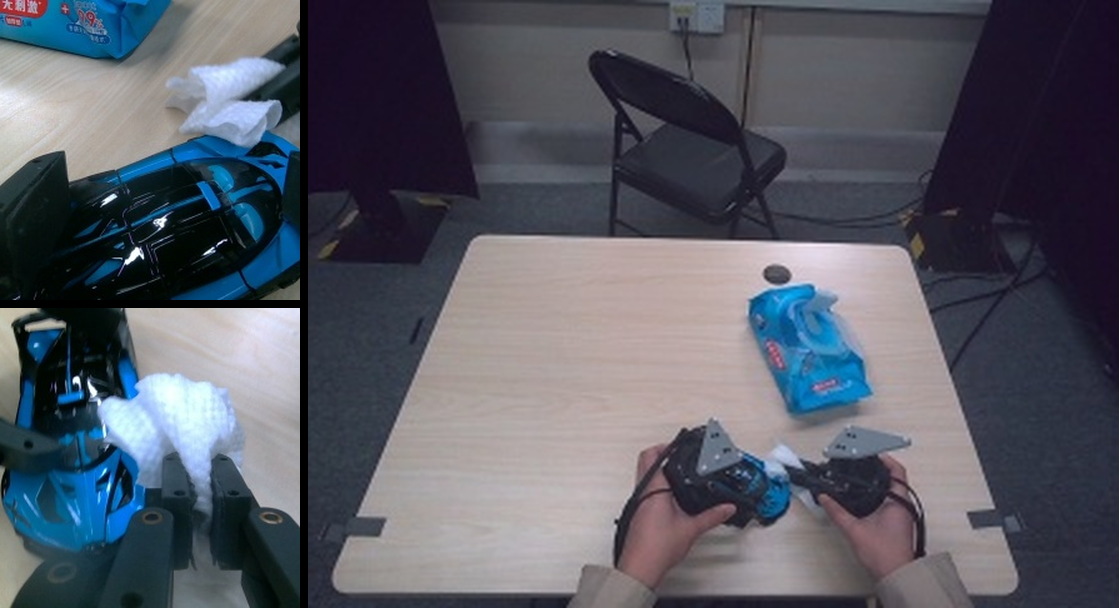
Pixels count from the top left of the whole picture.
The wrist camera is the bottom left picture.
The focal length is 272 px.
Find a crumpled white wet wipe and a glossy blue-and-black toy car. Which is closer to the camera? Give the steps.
Crumpled white wet wipe: at (181, 423), depth ≈ 8.7 cm
Glossy blue-and-black toy car: at (71, 442), depth ≈ 11.5 cm
Compare the depths: 8.7 < 11.5
Closer to the camera: crumpled white wet wipe
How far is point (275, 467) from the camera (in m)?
0.13
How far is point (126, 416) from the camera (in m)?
0.10
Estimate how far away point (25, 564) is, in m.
0.12
